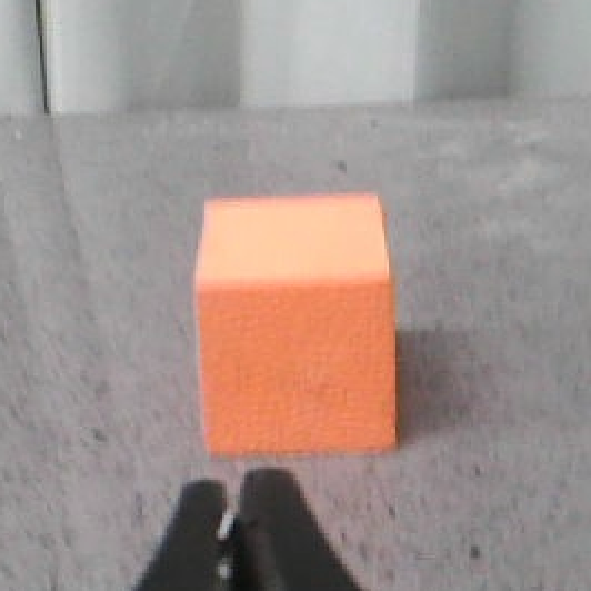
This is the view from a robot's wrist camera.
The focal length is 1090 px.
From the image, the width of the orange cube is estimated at 58 mm.
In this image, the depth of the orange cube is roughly 324 mm.
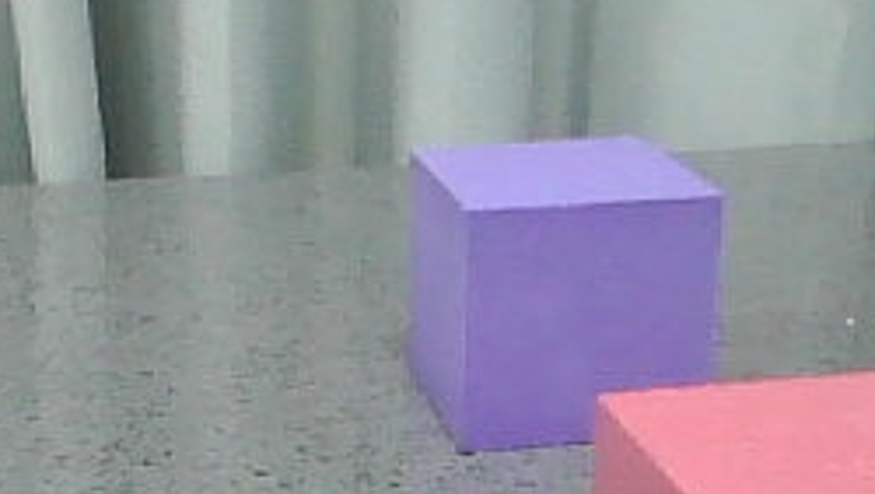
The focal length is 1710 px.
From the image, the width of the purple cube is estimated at 74 mm.
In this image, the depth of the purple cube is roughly 392 mm.
